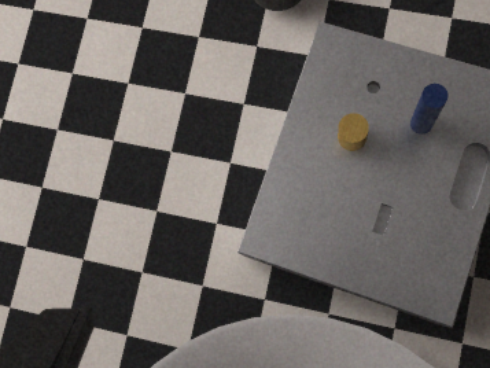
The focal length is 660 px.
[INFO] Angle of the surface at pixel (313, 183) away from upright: 90 degrees
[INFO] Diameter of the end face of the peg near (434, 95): 10 millimeters
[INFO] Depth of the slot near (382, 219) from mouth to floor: 3 millimeters
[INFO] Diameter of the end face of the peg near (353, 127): 13 millimeters
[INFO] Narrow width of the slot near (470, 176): 12 millimeters
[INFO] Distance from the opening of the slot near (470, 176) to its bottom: 5 millimeters
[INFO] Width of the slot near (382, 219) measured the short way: 5 millimeters
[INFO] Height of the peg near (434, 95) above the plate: 39 millimeters
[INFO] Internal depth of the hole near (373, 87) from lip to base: 4 millimeters
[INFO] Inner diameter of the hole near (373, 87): 6 millimeters
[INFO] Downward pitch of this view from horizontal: 77 degrees
